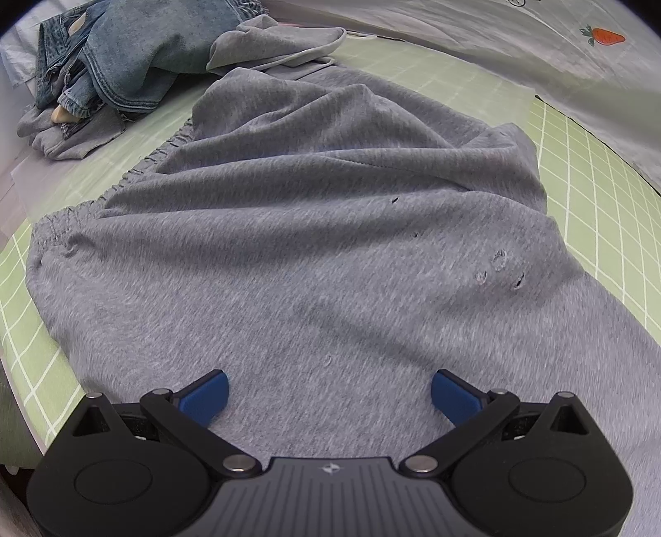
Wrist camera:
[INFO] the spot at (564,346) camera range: 0.140 metres.
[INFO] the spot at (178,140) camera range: 0.229 metres.
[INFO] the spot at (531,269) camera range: 0.142 metres.
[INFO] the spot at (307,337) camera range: 0.149 metres.
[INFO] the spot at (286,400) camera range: 0.138 metres.
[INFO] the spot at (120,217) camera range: 0.163 metres.
